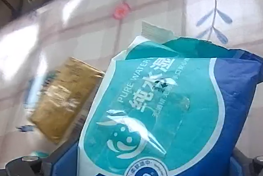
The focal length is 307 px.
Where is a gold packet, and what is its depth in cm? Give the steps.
Location: (64, 105)
Edges: (41, 133), (87, 64)
Apparent span = √((87 - 41)² + (133 - 64)²) = 83 px
Actual span ≈ 7.0 cm
Distance from the camera = focal length · actual span / apparent span = 307 · 7.0 / 83 = 25.9 cm
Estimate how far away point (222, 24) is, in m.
0.26
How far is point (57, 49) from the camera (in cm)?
37.3
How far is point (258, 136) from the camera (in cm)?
19.5
